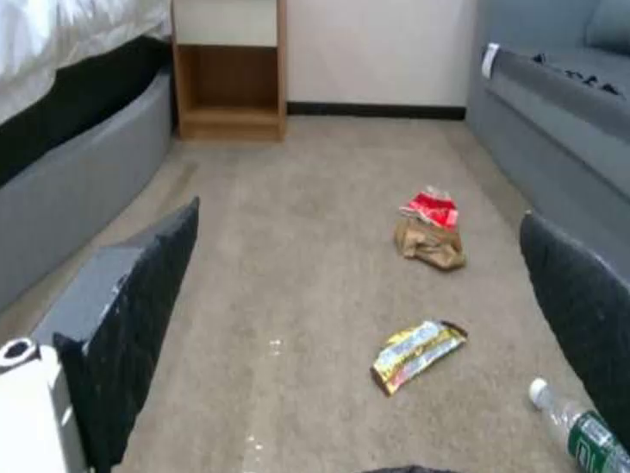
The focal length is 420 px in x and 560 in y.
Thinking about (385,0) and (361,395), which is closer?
(361,395)

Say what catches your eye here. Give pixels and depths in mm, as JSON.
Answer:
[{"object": "gold-and-white wrapper", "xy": [416, 354], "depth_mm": 762}]

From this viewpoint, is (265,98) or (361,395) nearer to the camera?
(361,395)

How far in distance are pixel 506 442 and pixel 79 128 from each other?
1053mm

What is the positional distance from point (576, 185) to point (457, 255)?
0.33m

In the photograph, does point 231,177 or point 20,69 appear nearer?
point 20,69

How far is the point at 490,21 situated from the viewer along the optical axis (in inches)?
65.25

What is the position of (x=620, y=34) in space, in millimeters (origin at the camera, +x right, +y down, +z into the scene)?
(1071, -527, 1423)

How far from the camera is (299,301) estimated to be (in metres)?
0.90

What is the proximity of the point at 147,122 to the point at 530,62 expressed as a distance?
117.6 centimetres

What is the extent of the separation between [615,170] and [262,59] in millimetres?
1355

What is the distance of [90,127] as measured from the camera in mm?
1094

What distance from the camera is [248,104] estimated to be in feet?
6.13

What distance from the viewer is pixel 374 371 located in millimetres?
741

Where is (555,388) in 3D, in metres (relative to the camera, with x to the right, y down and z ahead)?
(0.421, 0.199, 0.725)

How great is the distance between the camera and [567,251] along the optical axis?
106 mm

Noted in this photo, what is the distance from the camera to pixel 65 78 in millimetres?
975

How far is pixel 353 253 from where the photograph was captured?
1048 millimetres
